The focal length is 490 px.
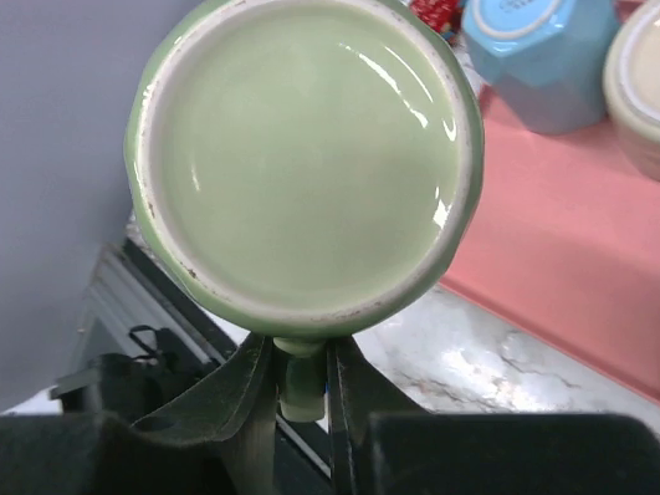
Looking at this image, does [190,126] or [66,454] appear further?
[190,126]

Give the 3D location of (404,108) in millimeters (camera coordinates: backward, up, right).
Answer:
(-103, 29, 16)

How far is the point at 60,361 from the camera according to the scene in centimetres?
73.4

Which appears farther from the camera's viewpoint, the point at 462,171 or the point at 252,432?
the point at 462,171

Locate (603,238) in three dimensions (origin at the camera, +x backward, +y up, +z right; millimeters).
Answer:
(-317, 6, 177)

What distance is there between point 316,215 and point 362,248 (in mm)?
12

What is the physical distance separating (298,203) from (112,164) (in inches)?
24.60

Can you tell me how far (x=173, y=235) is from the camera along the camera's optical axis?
4.02 inches

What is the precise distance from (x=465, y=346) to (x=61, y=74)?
0.53 metres

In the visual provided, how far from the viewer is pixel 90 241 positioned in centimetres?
68.0

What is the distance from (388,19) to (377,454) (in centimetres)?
9.1

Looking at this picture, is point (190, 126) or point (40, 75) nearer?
point (190, 126)

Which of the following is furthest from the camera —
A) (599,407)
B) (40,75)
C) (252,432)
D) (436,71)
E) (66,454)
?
(40,75)

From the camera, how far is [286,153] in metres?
0.10

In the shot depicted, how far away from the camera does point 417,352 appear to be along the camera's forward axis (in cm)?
38.9

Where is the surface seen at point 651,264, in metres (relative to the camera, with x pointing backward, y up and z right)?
(-0.299, -0.010, 0.198)

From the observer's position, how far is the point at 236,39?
10.1 cm

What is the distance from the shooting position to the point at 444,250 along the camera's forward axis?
4.17 inches

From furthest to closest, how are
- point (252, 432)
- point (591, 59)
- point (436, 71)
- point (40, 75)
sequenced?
point (40, 75)
point (591, 59)
point (436, 71)
point (252, 432)

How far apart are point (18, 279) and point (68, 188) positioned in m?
0.14

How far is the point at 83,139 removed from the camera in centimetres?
61.1

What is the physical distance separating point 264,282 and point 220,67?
4.6 cm

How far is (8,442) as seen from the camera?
0.107ft
